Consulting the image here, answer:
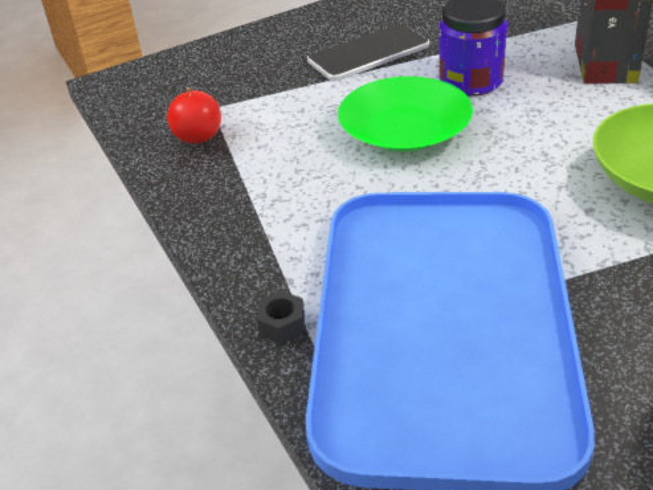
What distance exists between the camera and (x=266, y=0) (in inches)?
107.12

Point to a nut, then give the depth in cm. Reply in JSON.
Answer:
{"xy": [285, 325], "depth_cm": 68.7}

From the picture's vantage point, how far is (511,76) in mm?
995

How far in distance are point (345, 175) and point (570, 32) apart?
404mm

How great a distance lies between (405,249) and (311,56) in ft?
1.269

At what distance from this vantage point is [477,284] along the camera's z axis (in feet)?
2.400

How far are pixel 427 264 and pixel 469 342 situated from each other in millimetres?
99

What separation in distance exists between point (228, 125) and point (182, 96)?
0.238 feet

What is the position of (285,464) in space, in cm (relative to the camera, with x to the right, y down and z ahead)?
(-6.8, 35.9, 137.0)

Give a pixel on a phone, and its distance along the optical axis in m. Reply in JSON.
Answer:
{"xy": [367, 52], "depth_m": 1.051}

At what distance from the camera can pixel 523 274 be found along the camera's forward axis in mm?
736

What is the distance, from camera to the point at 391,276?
0.746m

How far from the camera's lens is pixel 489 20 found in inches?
35.62

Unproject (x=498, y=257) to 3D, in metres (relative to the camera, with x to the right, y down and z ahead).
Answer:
(0.155, 0.011, 0.755)

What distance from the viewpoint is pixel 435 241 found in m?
0.777

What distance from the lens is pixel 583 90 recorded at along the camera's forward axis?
3.146ft
